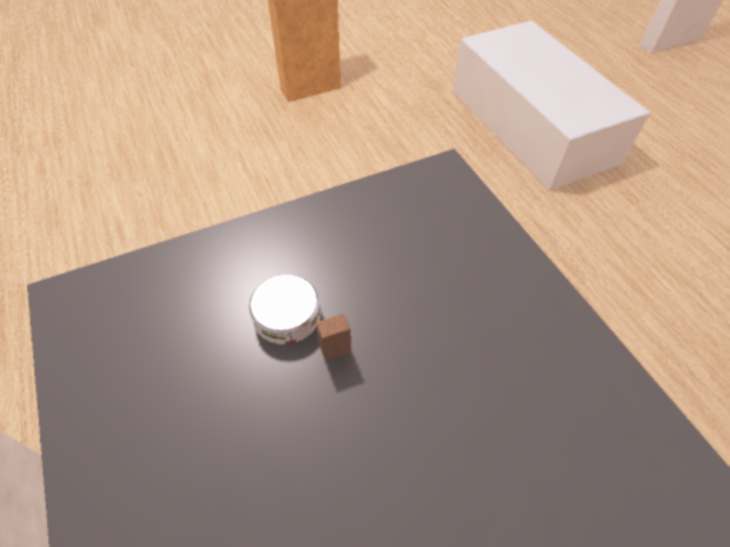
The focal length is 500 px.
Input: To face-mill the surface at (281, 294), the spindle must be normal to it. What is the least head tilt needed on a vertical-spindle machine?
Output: 0 deg
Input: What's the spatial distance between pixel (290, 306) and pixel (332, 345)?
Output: 2.9 inches
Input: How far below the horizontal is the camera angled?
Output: 54 deg
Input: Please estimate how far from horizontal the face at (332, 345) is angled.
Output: 90 deg
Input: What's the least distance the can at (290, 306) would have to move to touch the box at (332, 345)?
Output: 0.7 inches
